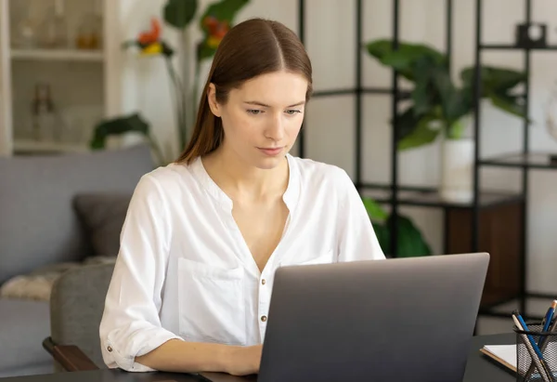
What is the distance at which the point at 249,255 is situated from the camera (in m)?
2.53

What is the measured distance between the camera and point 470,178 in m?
5.22

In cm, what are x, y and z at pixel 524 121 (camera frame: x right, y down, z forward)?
(94, -27, 536)

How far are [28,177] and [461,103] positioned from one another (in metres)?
1.60

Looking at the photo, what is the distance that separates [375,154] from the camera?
5.97 meters

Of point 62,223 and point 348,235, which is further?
point 62,223

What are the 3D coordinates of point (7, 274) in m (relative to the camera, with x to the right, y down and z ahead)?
(-0.98, 0.30, 5.04)

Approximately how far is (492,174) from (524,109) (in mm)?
409

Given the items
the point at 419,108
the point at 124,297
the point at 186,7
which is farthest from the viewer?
the point at 186,7

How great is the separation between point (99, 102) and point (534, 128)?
2.14 meters

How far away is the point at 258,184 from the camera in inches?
103

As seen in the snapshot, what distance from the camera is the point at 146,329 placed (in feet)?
7.65

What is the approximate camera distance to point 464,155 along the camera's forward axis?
205 inches

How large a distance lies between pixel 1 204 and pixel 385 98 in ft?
5.70

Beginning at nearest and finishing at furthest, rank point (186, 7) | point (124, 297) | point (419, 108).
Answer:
point (124, 297) < point (419, 108) < point (186, 7)

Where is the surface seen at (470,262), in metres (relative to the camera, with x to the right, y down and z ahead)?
(0.27, 0.10, 1.97)

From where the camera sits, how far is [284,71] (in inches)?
94.1

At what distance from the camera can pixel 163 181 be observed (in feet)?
8.45

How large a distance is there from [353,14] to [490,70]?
1.09 meters

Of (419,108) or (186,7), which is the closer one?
(419,108)

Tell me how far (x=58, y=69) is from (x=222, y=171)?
161 inches

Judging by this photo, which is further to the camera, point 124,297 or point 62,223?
point 62,223

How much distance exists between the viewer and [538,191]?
5.37 meters
